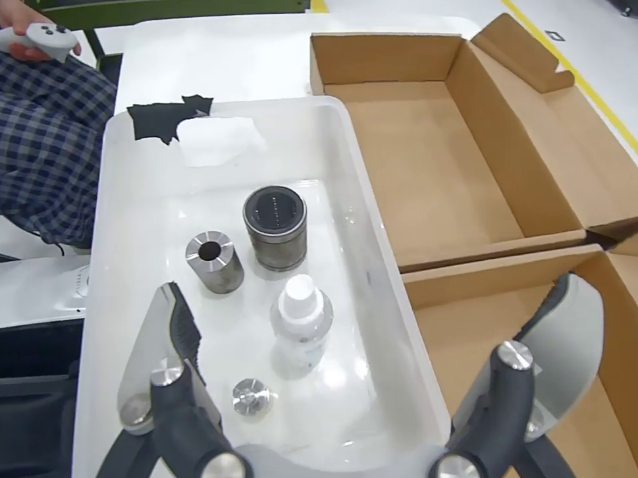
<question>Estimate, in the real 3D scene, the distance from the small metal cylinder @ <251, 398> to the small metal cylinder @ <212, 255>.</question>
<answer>About 12.4 cm</answer>
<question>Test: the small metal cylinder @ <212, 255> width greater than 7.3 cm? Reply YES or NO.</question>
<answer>NO</answer>
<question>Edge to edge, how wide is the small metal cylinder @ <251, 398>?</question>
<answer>About 2.8 cm</answer>
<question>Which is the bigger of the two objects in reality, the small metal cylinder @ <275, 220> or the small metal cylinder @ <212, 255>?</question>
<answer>The small metal cylinder @ <275, 220></answer>
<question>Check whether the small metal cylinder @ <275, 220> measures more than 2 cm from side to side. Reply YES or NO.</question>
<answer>YES</answer>
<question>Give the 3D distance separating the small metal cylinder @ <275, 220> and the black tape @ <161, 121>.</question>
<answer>About 12.9 cm</answer>
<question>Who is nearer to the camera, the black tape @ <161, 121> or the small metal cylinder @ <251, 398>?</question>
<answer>The small metal cylinder</answer>
